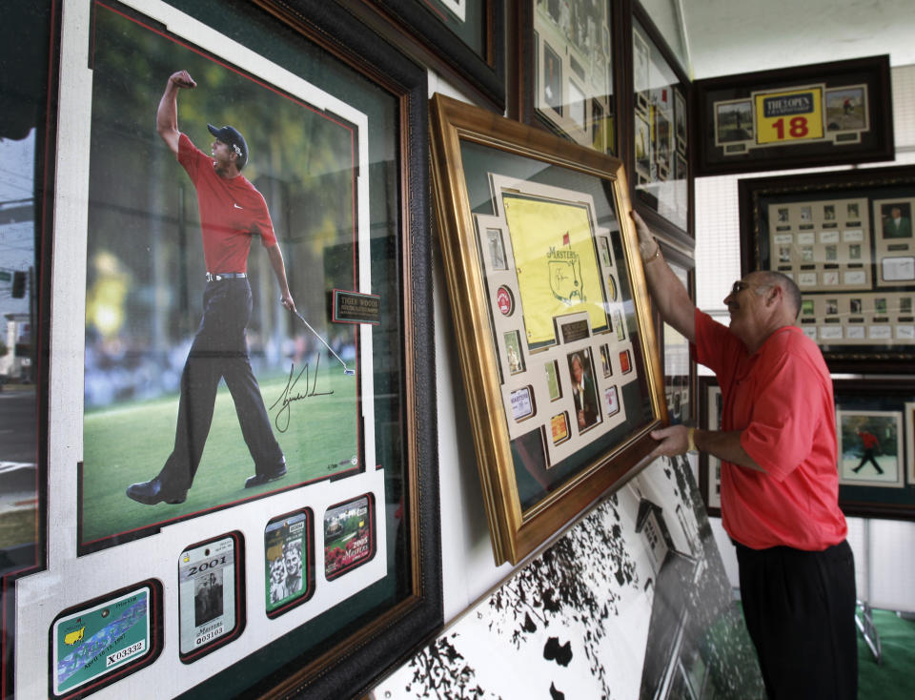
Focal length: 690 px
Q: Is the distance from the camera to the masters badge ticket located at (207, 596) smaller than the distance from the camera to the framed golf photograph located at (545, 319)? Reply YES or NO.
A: YES.
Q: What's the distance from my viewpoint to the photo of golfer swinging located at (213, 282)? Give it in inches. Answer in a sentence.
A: From where the picture was taken, the photo of golfer swinging located at (213, 282) is about 27.8in away.
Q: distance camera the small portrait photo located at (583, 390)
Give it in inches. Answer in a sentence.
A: The camera is separated from the small portrait photo located at (583, 390) by 60.2in.
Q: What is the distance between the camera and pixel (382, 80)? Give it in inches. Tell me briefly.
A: Pixel (382, 80) is at a depth of 38.5in.
